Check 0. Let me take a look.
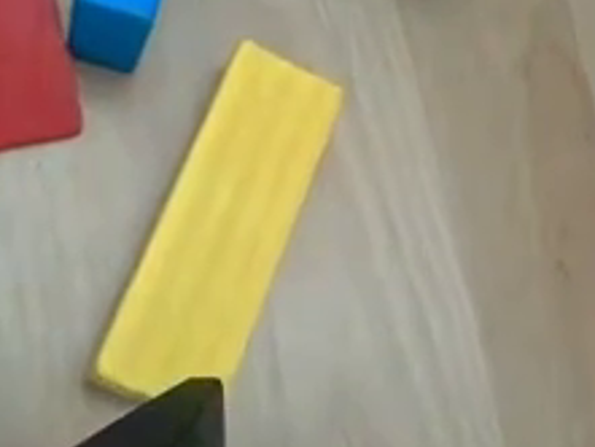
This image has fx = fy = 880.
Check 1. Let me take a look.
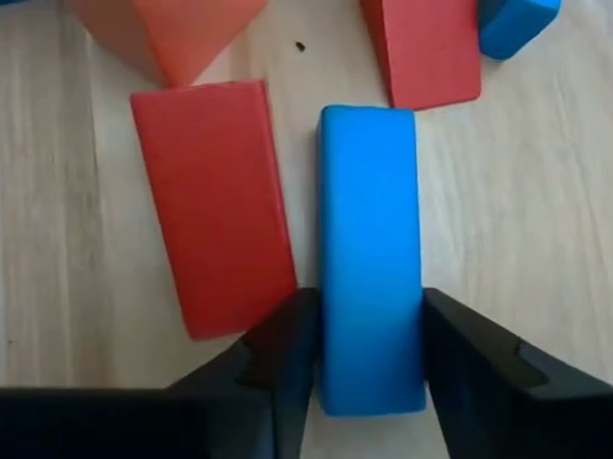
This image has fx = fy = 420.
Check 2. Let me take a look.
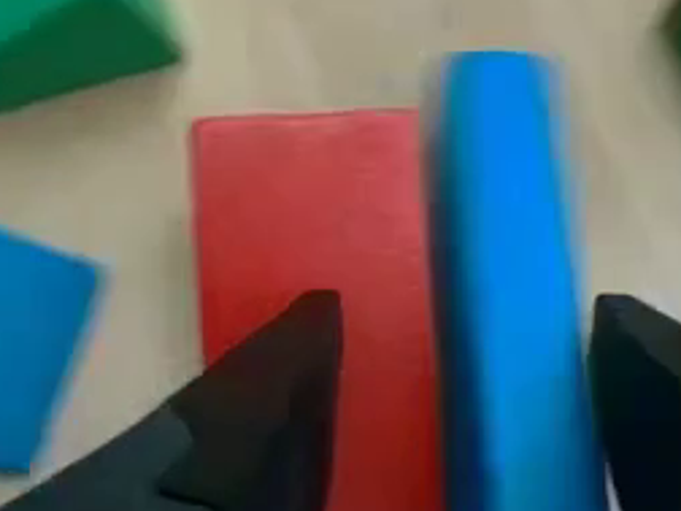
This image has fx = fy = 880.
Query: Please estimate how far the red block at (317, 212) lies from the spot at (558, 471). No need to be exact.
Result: approximately 4 centimetres
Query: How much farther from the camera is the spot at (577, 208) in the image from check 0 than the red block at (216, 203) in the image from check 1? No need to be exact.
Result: 12 centimetres
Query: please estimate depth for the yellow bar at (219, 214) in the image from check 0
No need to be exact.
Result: approximately 16 centimetres
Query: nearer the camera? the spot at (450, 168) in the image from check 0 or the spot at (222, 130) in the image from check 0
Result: the spot at (222, 130) in the image from check 0
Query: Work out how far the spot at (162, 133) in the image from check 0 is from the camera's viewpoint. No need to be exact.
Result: approximately 18 centimetres
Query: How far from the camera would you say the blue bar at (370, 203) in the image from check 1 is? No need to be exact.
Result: approximately 9 centimetres
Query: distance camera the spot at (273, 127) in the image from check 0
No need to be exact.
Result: approximately 17 centimetres
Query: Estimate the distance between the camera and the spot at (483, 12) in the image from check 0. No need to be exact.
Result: approximately 21 centimetres
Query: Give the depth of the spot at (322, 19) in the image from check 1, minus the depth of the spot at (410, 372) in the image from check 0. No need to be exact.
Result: -7 centimetres
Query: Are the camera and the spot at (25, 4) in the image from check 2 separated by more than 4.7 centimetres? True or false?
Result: true
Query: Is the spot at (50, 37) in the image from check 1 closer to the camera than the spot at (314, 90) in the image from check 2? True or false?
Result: true
